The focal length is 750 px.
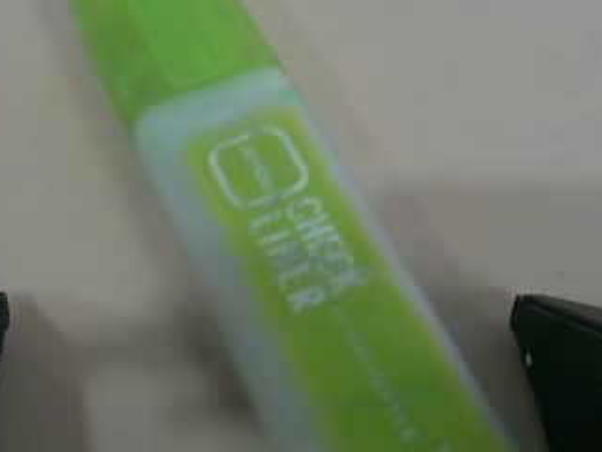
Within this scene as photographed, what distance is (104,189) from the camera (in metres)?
0.11

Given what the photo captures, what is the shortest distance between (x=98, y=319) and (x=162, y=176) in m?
0.02

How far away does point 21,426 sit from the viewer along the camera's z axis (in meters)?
0.10

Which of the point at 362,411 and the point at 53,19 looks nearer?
the point at 362,411

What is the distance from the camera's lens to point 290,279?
0.09 meters

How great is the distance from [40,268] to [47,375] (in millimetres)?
15

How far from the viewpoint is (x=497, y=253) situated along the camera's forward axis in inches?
4.35

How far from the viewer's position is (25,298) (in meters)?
0.10

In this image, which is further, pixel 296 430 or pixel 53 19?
pixel 53 19

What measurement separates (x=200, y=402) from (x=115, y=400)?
0.037 feet

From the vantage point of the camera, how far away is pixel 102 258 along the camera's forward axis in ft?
0.34

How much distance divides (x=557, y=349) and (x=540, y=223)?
3.0 cm

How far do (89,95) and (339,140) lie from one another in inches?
1.52

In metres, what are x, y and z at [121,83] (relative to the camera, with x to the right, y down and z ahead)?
(-0.025, -0.020, 0.102)

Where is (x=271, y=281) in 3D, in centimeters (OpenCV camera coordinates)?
(-0.4, 0.7, 8.8)

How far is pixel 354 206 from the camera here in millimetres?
94

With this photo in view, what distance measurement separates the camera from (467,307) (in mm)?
104

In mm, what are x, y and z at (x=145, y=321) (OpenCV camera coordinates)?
(-21, 13, 101)

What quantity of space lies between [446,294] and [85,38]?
6.4 centimetres

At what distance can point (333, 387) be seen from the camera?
0.272 ft

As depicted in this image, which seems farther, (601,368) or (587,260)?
(587,260)
